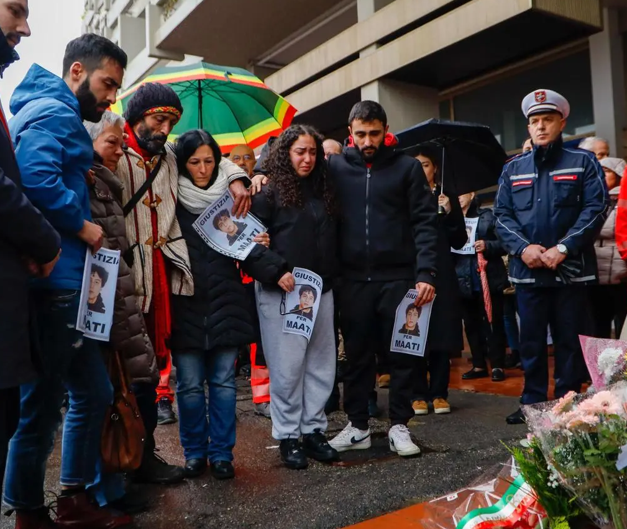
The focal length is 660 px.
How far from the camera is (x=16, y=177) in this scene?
2.06 m

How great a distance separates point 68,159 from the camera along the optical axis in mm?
2562

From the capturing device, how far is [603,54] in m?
8.83

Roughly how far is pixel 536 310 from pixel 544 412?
2350 millimetres

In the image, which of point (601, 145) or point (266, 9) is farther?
point (266, 9)

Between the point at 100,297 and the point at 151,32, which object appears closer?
the point at 100,297

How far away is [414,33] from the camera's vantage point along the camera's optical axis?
9465 millimetres

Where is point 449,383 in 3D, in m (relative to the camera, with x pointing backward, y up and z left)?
(-6.45, -1.17, -1.33)

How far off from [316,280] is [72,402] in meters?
1.53

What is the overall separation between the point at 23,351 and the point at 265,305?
1975 mm

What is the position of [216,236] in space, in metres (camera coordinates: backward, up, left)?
(-3.59, 0.15, 0.53)

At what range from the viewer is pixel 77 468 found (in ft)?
9.03

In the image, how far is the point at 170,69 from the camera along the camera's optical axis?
5334 mm

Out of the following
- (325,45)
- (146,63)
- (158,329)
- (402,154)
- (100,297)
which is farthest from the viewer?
(146,63)

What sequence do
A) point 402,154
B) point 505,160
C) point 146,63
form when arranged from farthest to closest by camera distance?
point 146,63 → point 505,160 → point 402,154

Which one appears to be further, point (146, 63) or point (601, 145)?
point (146, 63)

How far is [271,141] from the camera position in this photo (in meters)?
4.36

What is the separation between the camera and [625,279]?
206 inches

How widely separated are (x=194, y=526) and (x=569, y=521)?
1566 mm

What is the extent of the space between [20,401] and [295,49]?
44.6 ft

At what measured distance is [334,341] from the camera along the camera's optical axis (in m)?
3.97

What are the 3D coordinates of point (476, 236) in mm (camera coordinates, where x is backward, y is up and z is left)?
(-6373, 266, -1576)

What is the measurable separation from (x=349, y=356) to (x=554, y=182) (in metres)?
1.80
